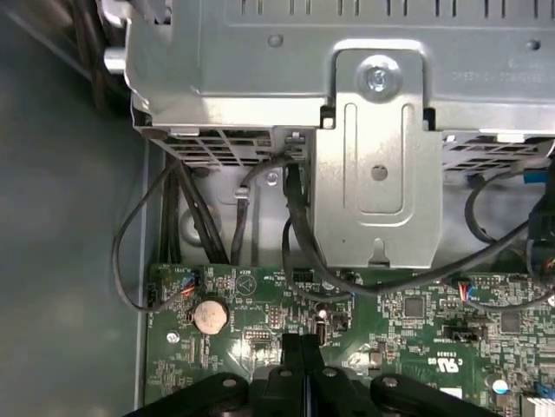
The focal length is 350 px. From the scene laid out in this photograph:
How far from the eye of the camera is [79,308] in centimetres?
14.4

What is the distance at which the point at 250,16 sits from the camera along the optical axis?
5.28 inches

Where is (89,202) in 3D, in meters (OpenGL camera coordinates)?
(-0.081, 0.004, -0.150)

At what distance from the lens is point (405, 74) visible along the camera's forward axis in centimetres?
13.2

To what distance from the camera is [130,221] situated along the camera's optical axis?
0.591 feet

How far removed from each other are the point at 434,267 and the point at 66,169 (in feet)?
0.69

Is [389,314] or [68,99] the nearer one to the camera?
[68,99]

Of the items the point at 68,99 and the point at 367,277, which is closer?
the point at 68,99

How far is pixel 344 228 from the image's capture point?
0.13m

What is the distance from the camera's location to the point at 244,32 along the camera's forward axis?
0.13m

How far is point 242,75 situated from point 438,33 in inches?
3.07

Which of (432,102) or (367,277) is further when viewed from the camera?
(367,277)

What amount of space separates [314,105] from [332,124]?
0.034 feet

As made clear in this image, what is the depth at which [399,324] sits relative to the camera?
0.21m

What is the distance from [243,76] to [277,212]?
10.8cm

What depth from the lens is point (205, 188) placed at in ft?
0.76

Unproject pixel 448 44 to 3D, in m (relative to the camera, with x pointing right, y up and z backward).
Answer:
(0.067, 0.065, -0.132)

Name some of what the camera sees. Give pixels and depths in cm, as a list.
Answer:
- metal drive cage [373, 148]: 13.0 cm
